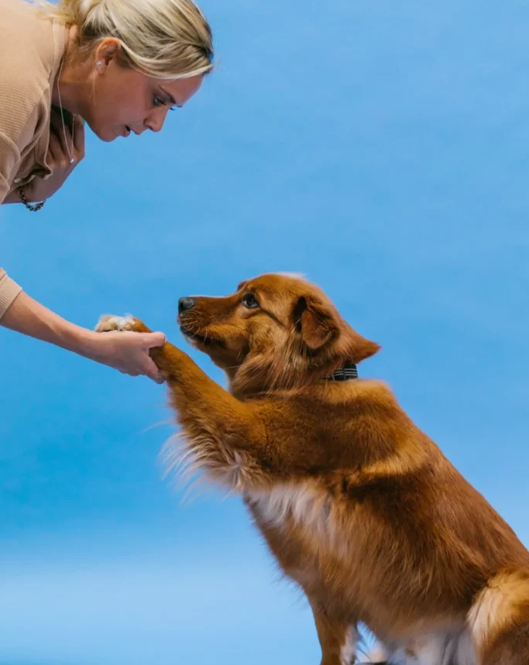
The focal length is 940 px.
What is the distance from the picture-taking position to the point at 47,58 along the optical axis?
3.03 meters

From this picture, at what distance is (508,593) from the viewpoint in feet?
11.0

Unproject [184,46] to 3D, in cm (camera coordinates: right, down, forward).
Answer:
(-26, -94, 311)

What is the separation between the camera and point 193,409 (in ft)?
11.0

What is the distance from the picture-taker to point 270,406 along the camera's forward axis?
3446 millimetres

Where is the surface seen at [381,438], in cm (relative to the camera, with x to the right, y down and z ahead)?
(43, 39, 346)

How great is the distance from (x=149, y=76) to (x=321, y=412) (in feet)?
4.31

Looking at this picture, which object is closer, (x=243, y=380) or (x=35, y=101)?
(x=35, y=101)

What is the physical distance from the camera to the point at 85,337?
3.10 metres

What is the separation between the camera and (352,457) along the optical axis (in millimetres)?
3441

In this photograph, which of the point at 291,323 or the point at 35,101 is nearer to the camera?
the point at 35,101

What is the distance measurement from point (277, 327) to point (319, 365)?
8.7 inches

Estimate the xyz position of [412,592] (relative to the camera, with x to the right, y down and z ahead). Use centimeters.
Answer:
(54, 95, 344)

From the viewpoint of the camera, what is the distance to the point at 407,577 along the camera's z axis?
3429 millimetres

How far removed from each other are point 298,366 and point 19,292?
107 cm

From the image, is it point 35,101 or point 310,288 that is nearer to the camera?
point 35,101

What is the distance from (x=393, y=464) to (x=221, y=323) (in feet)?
2.73

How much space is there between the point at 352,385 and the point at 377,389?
11 cm

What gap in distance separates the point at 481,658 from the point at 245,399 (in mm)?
1277

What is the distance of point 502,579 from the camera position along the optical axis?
3426 millimetres

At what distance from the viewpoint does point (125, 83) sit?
3178mm
